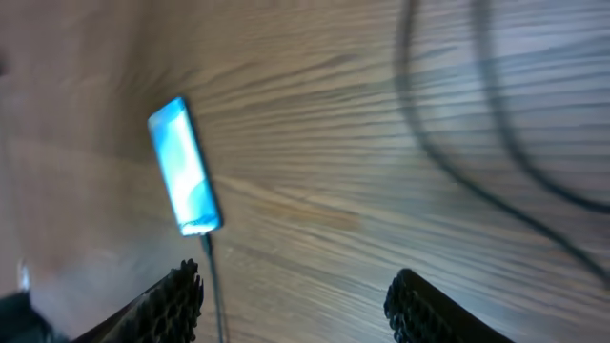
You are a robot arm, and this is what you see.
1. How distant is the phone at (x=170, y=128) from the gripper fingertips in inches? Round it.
Approximately 13 inches.
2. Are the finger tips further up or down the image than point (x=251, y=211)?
Down.
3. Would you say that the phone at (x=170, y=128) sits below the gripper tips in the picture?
No.
